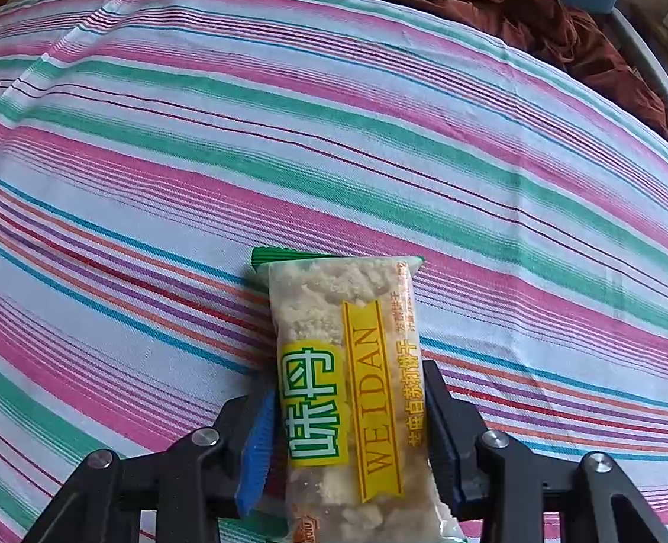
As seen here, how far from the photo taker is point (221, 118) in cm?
16.3

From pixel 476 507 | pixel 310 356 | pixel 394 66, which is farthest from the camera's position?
pixel 394 66

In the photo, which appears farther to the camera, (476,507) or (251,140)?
(251,140)

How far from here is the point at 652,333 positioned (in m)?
0.143

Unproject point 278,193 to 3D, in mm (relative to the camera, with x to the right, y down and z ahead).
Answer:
(-23, -33, 149)

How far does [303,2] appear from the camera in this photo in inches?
8.65

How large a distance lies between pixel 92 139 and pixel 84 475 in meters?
0.163

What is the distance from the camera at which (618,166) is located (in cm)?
19.3

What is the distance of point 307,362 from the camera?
10.2 centimetres

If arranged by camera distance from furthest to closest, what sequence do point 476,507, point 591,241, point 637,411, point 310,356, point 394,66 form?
point 394,66 → point 591,241 → point 637,411 → point 310,356 → point 476,507

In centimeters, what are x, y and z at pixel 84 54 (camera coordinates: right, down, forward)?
(-18.5, -15.8, 18.4)

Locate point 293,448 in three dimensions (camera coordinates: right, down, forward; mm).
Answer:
(-12, 50, 94)

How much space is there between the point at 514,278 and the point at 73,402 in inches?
7.38

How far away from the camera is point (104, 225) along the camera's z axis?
133 mm

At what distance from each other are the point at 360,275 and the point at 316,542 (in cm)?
8.3

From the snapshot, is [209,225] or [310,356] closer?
[310,356]

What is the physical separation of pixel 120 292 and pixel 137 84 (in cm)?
12.9

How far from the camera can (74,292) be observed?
4.71 inches

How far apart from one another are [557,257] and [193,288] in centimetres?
16.4

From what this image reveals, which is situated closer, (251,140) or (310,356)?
(310,356)

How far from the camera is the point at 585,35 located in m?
0.330

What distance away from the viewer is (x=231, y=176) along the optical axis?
149 millimetres

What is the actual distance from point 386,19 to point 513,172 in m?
0.152
